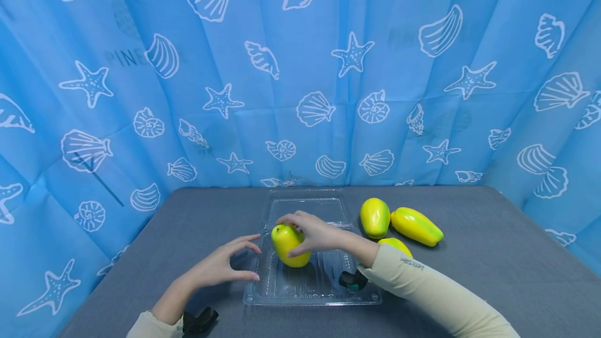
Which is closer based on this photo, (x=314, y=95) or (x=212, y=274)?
(x=212, y=274)

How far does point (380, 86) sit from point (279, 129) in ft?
0.907

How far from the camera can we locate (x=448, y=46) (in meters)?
0.462

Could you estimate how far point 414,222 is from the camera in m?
0.494

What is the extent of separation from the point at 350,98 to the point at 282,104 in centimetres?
16.7

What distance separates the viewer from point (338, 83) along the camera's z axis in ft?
1.706

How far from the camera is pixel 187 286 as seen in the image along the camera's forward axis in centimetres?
35.0

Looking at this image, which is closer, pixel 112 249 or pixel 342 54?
pixel 342 54

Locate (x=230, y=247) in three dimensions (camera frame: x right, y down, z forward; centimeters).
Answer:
(-12.3, 16.3, 41.4)

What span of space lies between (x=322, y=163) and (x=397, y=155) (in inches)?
8.47

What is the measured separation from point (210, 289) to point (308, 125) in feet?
1.536

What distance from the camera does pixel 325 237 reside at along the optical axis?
0.372 metres

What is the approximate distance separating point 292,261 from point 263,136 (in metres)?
0.360

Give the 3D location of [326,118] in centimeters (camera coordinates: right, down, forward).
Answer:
(7.6, -14.3, 57.7)

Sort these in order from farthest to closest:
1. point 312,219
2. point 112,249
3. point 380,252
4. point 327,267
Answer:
point 112,249 > point 327,267 > point 312,219 > point 380,252

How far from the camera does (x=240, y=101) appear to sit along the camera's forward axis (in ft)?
1.814

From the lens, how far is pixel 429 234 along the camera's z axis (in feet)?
1.566

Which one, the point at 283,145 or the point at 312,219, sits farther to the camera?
the point at 283,145

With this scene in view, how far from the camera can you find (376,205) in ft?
1.762

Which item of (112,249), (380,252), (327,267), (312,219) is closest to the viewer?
(380,252)

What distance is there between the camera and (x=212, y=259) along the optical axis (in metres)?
0.387

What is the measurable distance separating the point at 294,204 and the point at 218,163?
0.898ft

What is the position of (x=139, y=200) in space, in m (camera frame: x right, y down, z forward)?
(-0.425, 0.099, 0.602)
